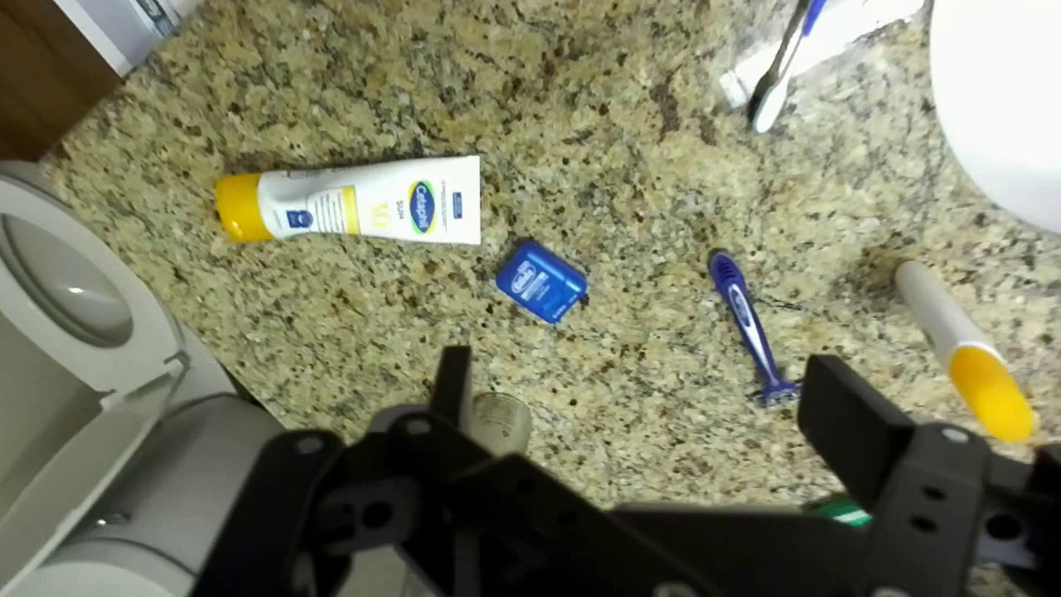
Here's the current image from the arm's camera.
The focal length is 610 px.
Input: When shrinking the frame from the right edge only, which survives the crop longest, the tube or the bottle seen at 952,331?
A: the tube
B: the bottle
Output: A
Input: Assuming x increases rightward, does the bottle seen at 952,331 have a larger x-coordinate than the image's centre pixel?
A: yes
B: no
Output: A
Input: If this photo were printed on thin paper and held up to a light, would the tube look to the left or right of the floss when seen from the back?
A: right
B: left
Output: A
